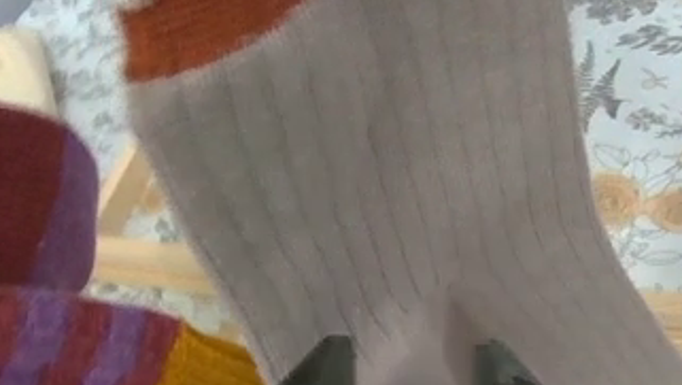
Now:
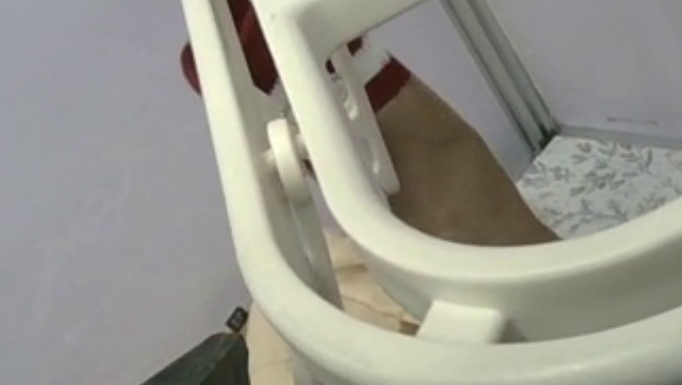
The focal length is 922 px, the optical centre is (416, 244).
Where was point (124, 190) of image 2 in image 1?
out of view
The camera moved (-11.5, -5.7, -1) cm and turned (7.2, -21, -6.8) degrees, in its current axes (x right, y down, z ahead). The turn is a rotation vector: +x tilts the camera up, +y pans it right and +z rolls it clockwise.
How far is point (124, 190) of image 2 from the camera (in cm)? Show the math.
In image 1: out of view, so can't triangulate
Depth by eye ≈ 75.5 cm
